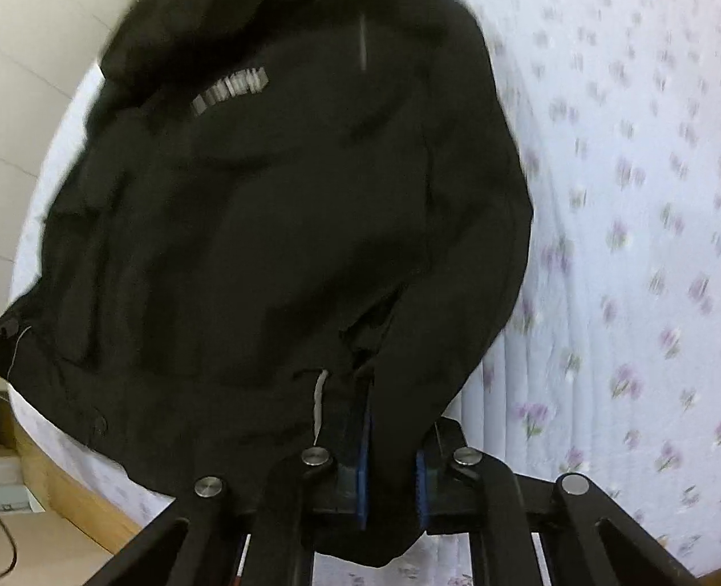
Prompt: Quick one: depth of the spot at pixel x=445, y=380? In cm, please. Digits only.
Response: 10.8

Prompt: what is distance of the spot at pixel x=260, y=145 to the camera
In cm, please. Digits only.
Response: 19.8

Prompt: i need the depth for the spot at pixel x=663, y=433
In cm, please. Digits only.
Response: 11.7

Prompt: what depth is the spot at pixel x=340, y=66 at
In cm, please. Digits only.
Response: 19.5

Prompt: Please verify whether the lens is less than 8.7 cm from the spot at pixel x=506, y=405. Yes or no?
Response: no

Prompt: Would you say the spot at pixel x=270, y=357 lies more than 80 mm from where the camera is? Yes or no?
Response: yes

